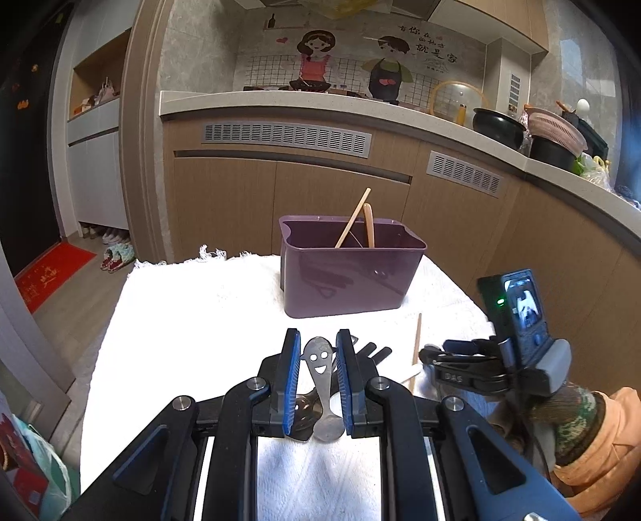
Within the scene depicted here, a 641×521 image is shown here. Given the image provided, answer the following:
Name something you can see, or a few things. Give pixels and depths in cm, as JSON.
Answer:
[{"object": "steel smiley-face spoon", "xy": [318, 360], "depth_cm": 12.0}, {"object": "counter", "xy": [360, 108], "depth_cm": 59.6}, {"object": "chopstick", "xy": [353, 218], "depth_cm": 33.5}, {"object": "purple utensil bin", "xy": [348, 276], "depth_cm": 29.5}]

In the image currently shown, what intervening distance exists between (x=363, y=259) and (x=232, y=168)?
2.310 ft

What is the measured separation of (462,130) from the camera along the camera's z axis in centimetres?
56.4

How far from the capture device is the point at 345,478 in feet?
0.51

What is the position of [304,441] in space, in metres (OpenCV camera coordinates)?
(-0.013, 0.152, 0.185)

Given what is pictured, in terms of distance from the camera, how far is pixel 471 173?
2.138ft

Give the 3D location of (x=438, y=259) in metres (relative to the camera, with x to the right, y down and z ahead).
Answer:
(0.441, -0.049, 0.841)

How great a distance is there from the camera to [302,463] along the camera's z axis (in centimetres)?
16.6

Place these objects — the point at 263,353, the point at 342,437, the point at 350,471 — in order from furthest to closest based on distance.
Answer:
the point at 263,353
the point at 342,437
the point at 350,471

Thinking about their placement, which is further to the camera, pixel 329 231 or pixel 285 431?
pixel 329 231

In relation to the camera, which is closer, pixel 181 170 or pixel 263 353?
pixel 263 353

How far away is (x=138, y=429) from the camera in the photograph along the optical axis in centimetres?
15.1

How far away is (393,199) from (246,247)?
58.4cm

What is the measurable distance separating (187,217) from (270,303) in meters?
0.80

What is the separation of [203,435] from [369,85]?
1.40 metres

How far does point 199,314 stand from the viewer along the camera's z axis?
29.3 centimetres

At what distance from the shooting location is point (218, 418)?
0.217 feet

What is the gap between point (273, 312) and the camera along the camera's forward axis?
31.9cm
